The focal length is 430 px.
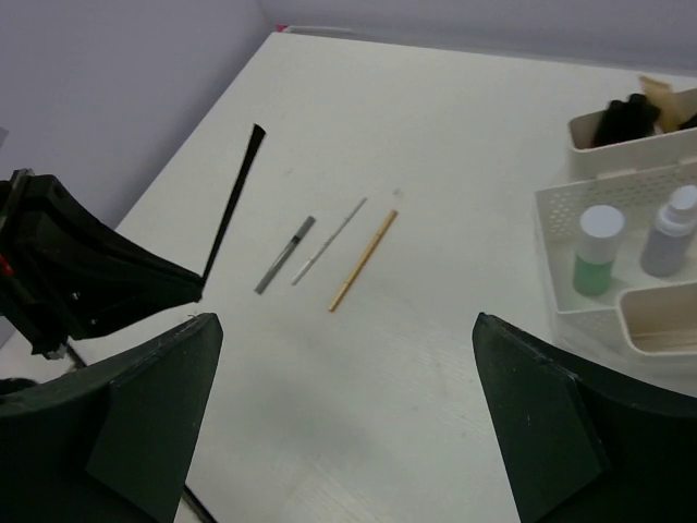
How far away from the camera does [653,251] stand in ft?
1.222

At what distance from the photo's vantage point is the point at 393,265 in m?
0.519

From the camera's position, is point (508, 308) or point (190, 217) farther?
point (190, 217)

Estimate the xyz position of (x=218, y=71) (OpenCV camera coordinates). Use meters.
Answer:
(-0.253, -0.378, 0.854)

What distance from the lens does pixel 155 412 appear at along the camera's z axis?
98mm

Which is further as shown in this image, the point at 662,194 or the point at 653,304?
the point at 662,194

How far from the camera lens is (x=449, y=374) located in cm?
43.5

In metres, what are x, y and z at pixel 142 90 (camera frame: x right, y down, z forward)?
(-0.362, -0.302, 0.760)

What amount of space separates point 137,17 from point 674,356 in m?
0.850

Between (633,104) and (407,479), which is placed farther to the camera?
(407,479)

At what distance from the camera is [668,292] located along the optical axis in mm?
279

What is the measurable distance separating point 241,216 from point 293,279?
162 millimetres

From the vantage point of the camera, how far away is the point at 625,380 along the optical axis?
0.273ft

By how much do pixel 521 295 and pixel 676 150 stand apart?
183 millimetres

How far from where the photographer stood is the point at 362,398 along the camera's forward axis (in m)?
0.460

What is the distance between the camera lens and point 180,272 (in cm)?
30.7

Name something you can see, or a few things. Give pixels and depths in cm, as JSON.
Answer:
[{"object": "grey bottle", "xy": [667, 234], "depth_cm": 34.5}, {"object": "thin white stick", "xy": [329, 240], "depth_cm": 57.4}, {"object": "tan pencil", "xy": [363, 259], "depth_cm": 53.6}, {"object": "green bottle", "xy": [595, 262], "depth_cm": 35.3}, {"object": "short grey pencil", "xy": [285, 254], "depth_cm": 59.2}]

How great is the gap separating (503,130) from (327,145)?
0.257 m
